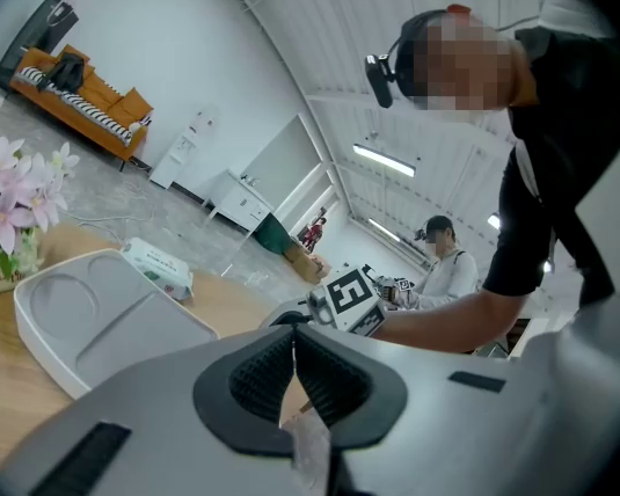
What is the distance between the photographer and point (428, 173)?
2569 millimetres

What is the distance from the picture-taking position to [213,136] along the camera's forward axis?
2196 millimetres

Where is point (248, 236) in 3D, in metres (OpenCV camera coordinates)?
(-1.282, -0.229, 3.467)

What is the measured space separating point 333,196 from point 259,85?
370.6cm

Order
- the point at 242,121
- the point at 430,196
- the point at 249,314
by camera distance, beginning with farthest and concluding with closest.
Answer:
the point at 430,196
the point at 242,121
the point at 249,314

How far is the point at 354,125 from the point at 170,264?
3.671m

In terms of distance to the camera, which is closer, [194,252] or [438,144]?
[194,252]

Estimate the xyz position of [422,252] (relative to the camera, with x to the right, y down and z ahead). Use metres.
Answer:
(3.308, 0.137, 4.678)

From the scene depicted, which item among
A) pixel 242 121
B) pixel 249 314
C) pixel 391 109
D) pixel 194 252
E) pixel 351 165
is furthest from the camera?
pixel 351 165

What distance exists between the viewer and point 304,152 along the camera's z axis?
3782 millimetres

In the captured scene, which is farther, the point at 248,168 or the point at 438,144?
the point at 248,168

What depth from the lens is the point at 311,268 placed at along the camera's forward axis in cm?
439.9

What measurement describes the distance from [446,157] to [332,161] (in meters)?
2.986

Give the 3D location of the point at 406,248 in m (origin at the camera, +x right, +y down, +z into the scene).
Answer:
(2.892, 0.031, 4.906)

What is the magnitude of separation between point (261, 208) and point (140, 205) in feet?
7.113

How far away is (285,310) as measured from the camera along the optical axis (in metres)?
0.270

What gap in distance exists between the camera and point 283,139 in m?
3.163

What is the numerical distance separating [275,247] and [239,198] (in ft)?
5.330

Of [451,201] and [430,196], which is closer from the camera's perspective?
[451,201]

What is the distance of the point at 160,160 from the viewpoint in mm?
1840

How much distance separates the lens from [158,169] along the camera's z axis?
169.6cm

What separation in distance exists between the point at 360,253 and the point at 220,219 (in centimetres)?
394.9

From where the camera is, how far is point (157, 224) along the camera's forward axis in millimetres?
1234
